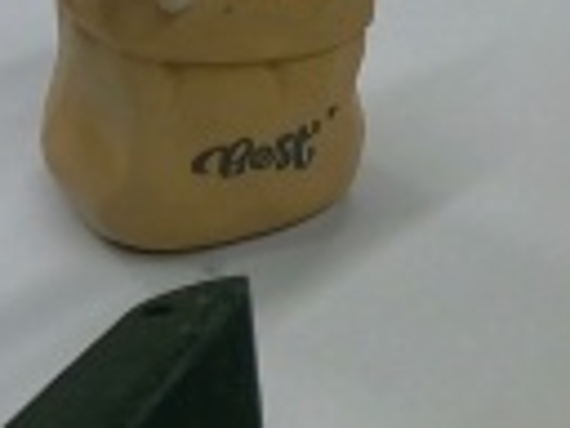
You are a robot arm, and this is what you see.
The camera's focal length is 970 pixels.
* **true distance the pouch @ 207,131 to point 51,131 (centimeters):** 4.7
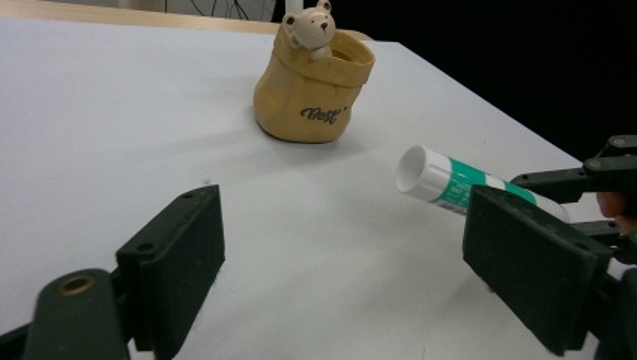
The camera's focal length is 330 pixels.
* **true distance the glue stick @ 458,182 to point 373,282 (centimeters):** 8.0
